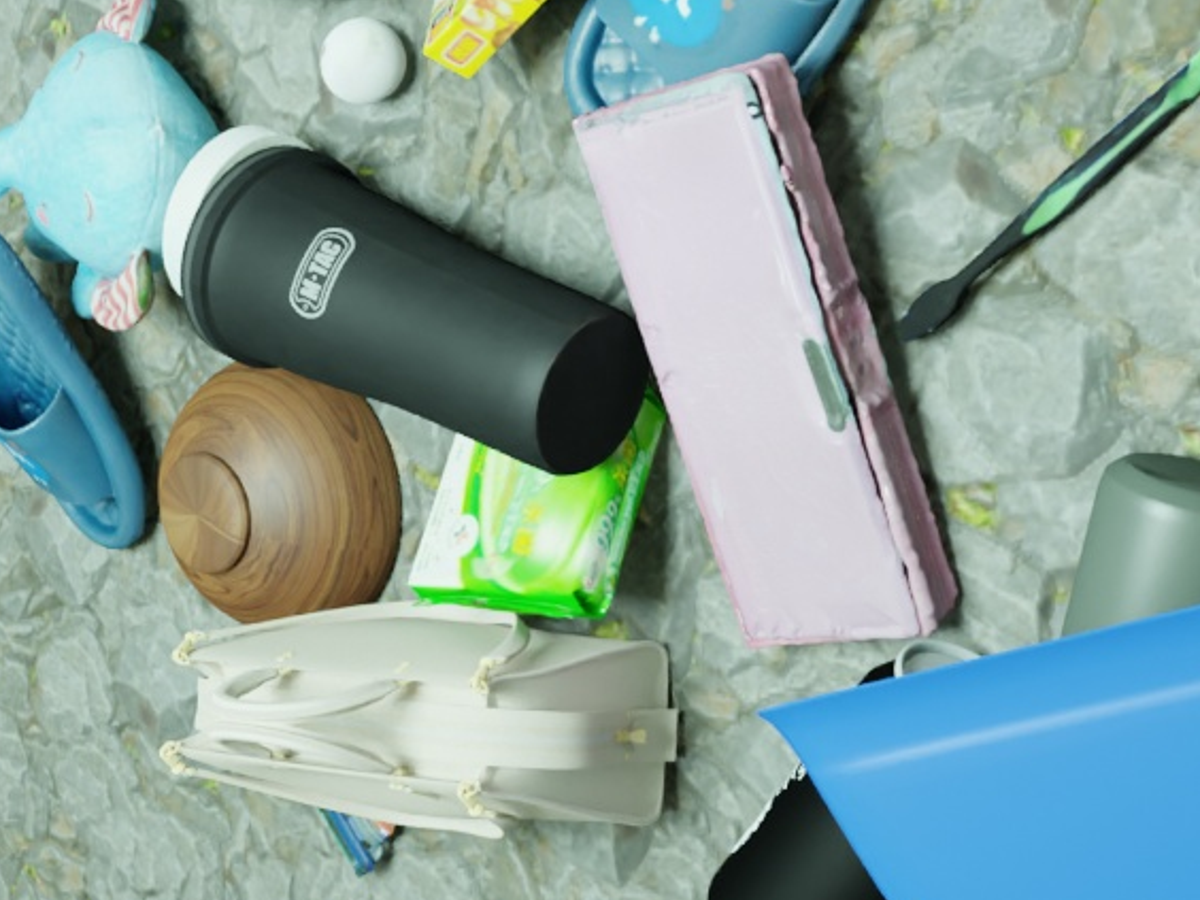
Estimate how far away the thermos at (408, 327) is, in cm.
85.8
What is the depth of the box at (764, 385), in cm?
76.8
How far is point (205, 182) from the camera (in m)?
0.928
